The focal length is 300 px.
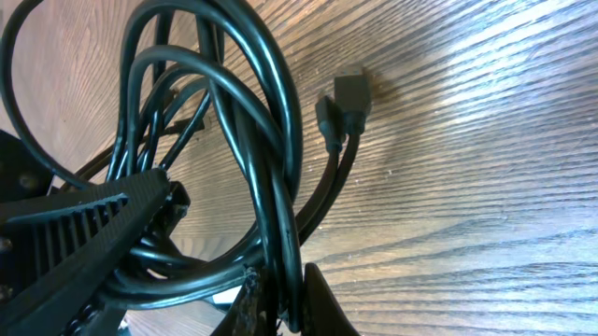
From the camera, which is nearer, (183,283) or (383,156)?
(183,283)

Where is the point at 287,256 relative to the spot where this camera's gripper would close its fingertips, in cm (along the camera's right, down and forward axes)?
(-0.2, -1.0, -1.2)

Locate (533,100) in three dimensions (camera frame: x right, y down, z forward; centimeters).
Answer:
(9.0, -2.5, 11.5)

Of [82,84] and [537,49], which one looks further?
[82,84]

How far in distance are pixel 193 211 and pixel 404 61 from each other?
26.2cm

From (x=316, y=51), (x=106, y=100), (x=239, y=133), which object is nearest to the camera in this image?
(x=239, y=133)

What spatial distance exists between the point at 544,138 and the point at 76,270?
0.583ft

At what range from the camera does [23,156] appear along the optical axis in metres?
0.16

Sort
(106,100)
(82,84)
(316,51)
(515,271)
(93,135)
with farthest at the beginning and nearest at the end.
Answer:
1. (93,135)
2. (82,84)
3. (106,100)
4. (316,51)
5. (515,271)

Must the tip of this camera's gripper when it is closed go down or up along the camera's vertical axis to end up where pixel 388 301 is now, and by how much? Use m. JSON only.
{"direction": "down", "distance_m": 0.049}

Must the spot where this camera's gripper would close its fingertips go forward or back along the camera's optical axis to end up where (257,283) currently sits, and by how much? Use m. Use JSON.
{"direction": "back", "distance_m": 0.021}

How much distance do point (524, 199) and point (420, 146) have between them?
4.7 centimetres

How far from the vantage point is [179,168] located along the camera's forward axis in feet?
1.04

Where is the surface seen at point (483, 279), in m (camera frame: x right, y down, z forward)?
(0.091, 0.055, 0.146)

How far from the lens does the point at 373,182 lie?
0.559ft

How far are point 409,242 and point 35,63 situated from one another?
75.3 cm

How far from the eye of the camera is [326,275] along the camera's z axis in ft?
0.71

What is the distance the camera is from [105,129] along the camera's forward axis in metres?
0.43

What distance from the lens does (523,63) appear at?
113 mm

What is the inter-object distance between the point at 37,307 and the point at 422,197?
160 millimetres

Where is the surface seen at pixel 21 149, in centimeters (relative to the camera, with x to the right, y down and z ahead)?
(-14.9, -0.9, 16.3)

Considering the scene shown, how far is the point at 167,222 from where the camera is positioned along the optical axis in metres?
0.13

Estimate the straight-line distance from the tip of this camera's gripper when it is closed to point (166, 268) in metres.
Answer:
0.06

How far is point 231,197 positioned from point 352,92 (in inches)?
6.47

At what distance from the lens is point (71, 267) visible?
0.10m

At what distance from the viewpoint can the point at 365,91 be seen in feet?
0.46

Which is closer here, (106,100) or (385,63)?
(385,63)
